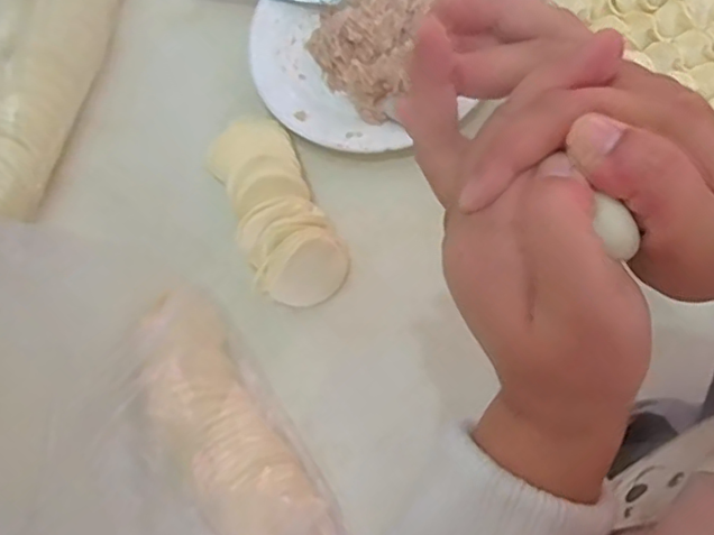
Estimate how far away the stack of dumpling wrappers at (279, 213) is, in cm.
54.3
